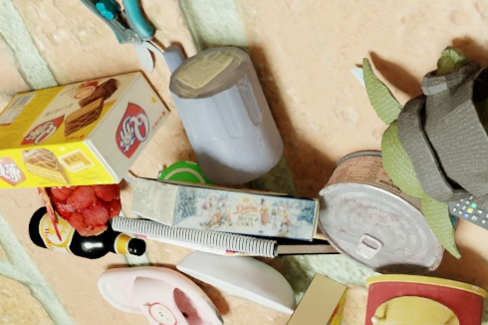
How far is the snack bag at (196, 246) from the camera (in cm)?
103.9
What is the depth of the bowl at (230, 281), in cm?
107.1
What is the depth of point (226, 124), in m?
0.828
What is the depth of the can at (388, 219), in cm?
87.1
